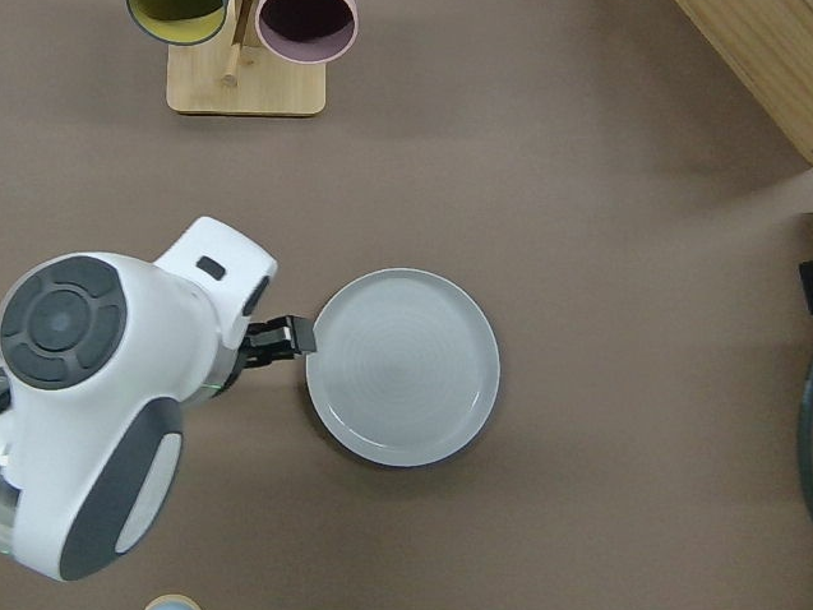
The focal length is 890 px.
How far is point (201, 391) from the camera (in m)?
0.561
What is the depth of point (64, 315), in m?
0.439
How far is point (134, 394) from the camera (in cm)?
46.2
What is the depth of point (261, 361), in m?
0.691
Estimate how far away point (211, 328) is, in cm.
54.9
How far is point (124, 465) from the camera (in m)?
0.460
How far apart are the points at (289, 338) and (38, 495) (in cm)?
25.2
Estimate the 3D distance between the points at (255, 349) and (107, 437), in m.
0.220
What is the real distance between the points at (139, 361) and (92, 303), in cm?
4.0
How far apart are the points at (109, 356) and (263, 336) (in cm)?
24.7
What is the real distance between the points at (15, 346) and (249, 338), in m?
0.250
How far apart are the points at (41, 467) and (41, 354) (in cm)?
6.1
